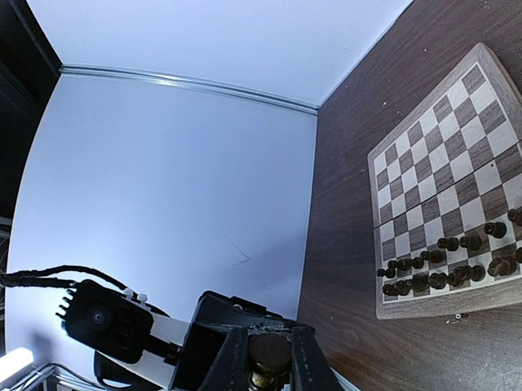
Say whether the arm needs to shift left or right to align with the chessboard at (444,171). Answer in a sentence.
With respect to the fingers, the chessboard at (444,171) is located on the right.
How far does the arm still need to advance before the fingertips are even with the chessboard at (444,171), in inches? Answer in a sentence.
The forward distance from the fingertips along the gripper's pointing direction to the chessboard at (444,171) is 8.3 inches.
